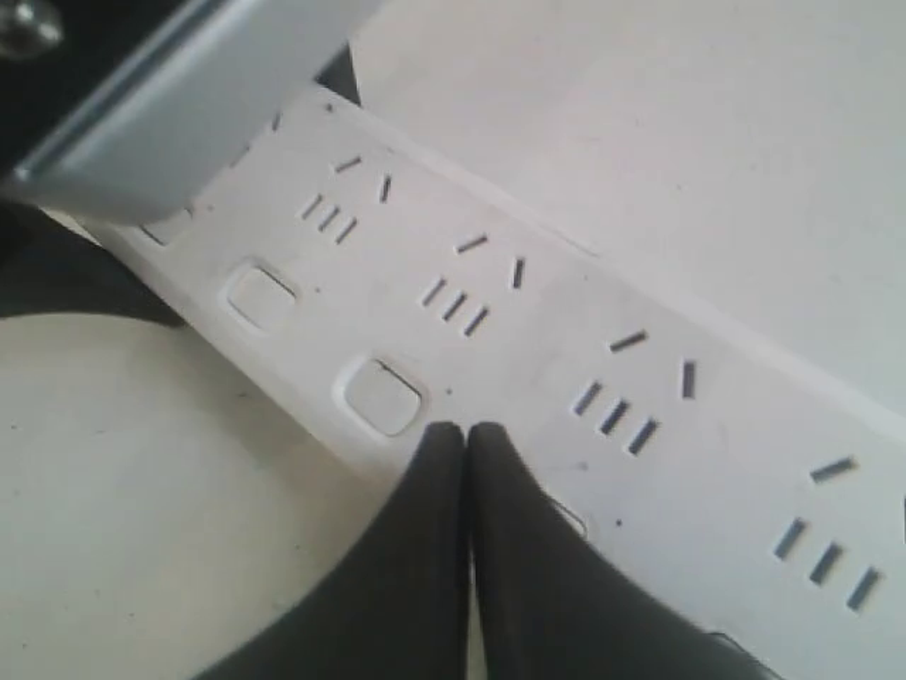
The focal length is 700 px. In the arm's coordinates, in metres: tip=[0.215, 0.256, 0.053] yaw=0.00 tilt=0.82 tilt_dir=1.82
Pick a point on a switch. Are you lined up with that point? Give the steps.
Switch: at (382, 393)
Spot straight below the gripper: (493, 527)
Gap right in the image ≈ -0.016 m
Gap up in the image ≈ 0.021 m
Image right, in the arm's axes = (cos(yaw), sin(yaw)) = (cos(0.00), sin(0.00)) = (1.000, 0.000)
Image up, in the arm's axes = (-sin(yaw), cos(yaw)) = (0.000, 1.000)
Move = gap right · image right + gap up · image up = -0.016 · (1.000, 0.000) + 0.021 · (0.000, 1.000) = (-0.016, 0.021) m
New position = tip + move = (0.215, 0.256) + (-0.016, 0.021) = (0.199, 0.277) m
Length of the move = √((-0.016)² + 0.021²) = 0.026 m
Lined up (within 0.02 m)? 0.026 ≥ 0.02, so no
